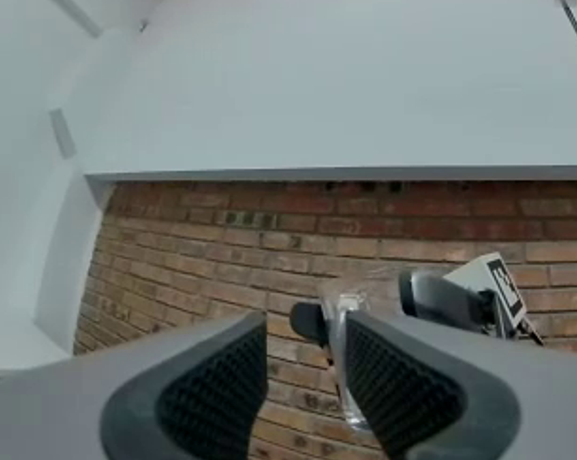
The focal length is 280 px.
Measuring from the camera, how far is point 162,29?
1.201 m

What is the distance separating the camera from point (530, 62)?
1.645 ft

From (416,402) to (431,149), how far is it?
609mm

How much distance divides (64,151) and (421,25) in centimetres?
152.1

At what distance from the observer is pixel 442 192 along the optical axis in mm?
693

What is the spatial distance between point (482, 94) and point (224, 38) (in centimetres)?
95.4

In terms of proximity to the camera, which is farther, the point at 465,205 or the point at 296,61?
the point at 296,61

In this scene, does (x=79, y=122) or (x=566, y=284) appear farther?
(x=79, y=122)

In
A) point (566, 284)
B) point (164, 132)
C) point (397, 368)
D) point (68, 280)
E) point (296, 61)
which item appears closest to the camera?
point (397, 368)

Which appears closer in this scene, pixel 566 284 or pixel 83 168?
pixel 566 284

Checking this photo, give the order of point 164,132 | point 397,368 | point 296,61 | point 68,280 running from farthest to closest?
point 68,280
point 164,132
point 296,61
point 397,368

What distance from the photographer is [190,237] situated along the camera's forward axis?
97.3 centimetres

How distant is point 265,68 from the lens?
0.825 metres

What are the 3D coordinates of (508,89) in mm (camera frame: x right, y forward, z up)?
(536, 518, 328)

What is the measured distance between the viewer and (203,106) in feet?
2.905

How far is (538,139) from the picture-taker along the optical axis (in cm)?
47.2

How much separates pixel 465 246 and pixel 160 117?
108.2cm

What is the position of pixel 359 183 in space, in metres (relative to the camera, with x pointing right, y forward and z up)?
(0.206, 0.791, 0.133)

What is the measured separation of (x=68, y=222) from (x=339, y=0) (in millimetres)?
1398

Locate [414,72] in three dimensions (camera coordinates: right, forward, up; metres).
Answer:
(0.329, 0.624, 0.408)

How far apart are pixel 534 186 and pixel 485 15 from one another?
529 millimetres

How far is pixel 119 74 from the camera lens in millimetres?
1160

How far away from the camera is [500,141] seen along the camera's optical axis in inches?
19.99
